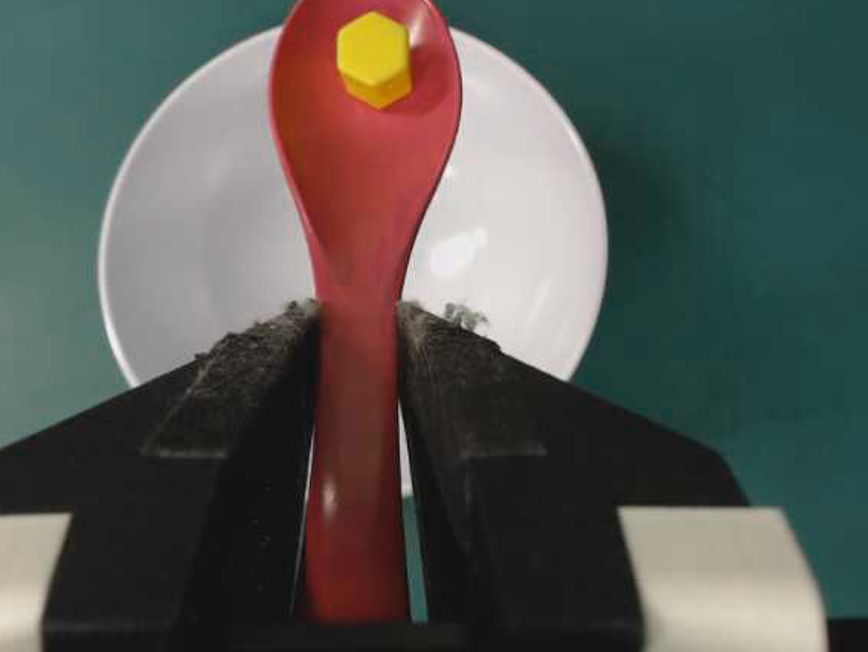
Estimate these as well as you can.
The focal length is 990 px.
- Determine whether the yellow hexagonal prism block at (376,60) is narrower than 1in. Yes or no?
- Yes.
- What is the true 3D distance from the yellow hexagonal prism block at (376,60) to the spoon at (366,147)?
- About 0.6in apart.
